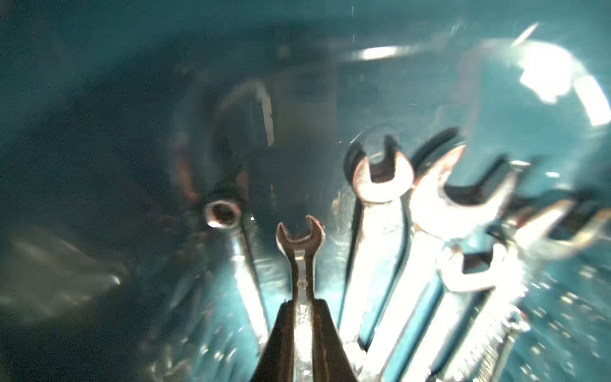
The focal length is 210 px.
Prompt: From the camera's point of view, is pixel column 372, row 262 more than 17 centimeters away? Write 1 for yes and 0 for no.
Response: 0

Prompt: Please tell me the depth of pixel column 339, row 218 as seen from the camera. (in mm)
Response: I'd say 84 millimeters.

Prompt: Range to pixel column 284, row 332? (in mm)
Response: Around 74 millimeters.

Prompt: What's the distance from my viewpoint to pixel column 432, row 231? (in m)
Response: 0.08 meters.

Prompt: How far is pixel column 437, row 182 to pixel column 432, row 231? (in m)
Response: Around 0.02 meters, point to point.

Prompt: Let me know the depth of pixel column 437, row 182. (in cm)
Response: Depth: 7 centimeters.

